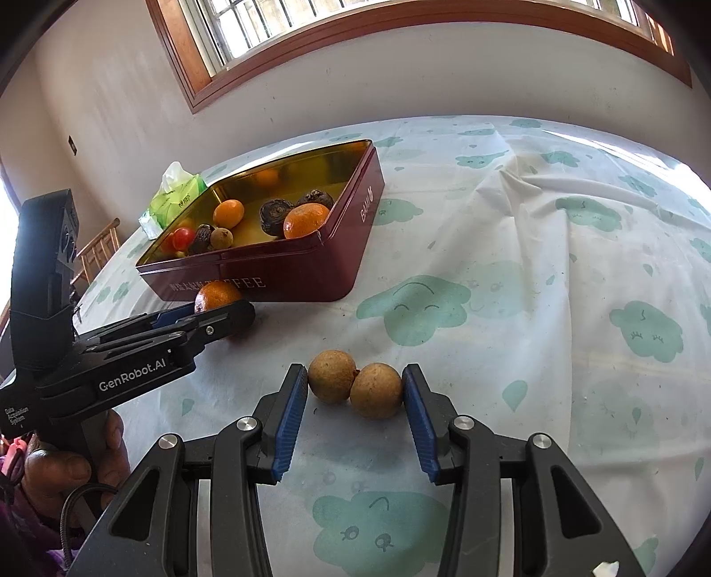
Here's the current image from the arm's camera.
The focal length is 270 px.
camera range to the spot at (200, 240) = 0.255 meters.
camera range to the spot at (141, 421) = 0.149 meters.
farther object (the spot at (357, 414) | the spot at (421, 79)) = The spot at (421, 79).
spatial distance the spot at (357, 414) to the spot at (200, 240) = 0.245 meters.
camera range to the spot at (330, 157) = 0.269 meters.
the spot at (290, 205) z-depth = 0.241 meters.
